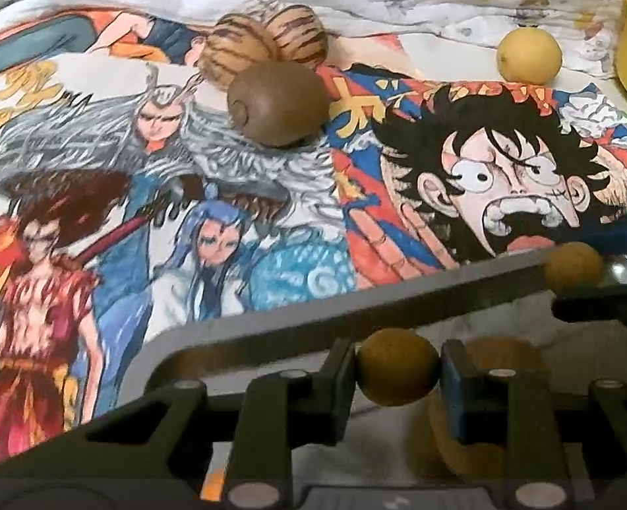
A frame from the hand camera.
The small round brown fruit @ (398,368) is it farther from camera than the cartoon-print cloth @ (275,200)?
No.
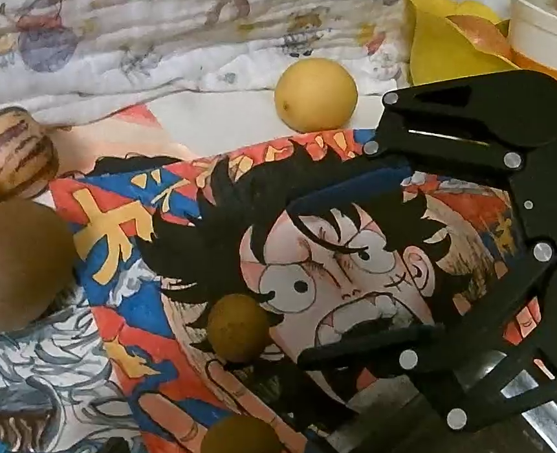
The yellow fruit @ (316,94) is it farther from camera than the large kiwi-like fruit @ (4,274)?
Yes.
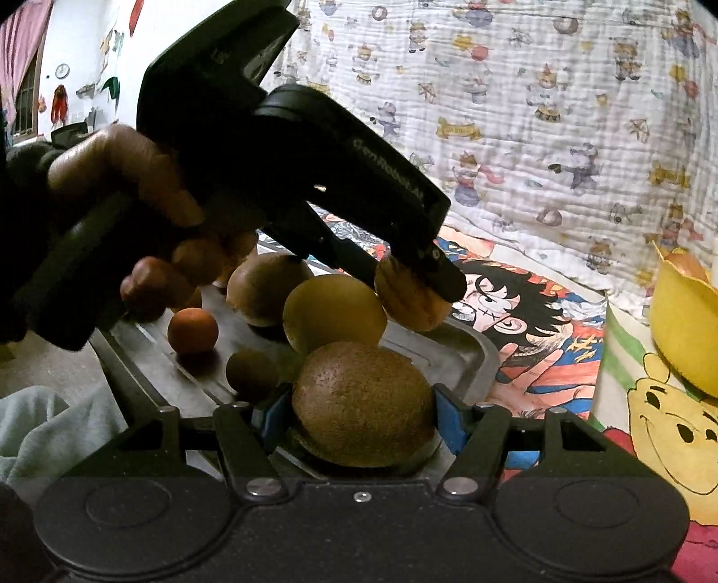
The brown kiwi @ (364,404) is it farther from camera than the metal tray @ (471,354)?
No.
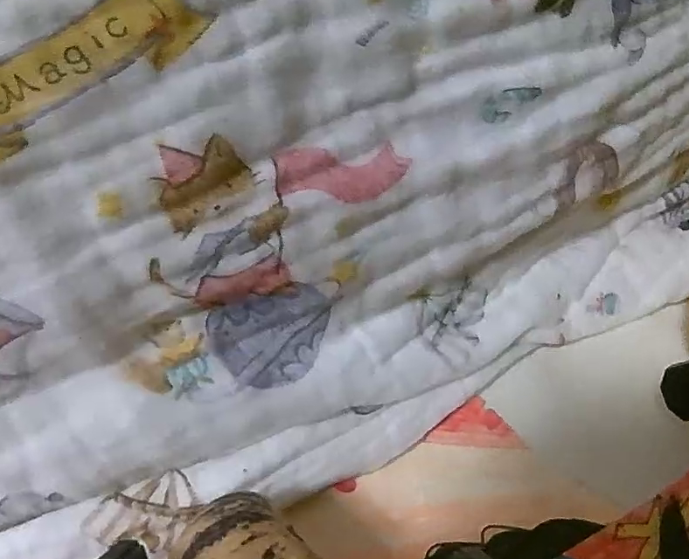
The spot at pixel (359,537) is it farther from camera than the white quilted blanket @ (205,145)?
Yes.
